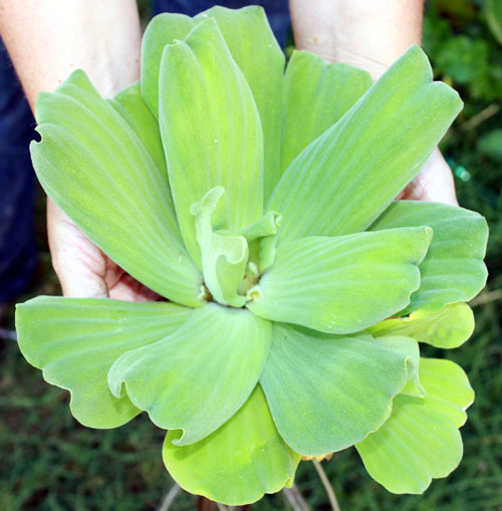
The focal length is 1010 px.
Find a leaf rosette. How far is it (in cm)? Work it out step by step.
Location: (262, 260)
Edges: (146, 31), (391, 489)
Size in pixels = √((391 - 146)² + (489 - 31)²) = 519 px
True size ≈ 29.0 cm
Depth = focal length × true size / size in pixels = 1010 × 29.0 / 519 = 56.4 cm
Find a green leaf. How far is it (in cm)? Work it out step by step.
Location: (210, 132)
Edges: (196, 27), (224, 228)
Size in pixels = √((224 - 196)² + (228 - 27)²) = 203 px
True size ≈ 11.5 cm
Depth = focal length × true size / size in pixels = 1010 × 11.5 / 203 = 57.2 cm
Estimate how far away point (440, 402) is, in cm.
58.4
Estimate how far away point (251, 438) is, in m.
0.560
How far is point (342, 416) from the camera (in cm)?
52.5
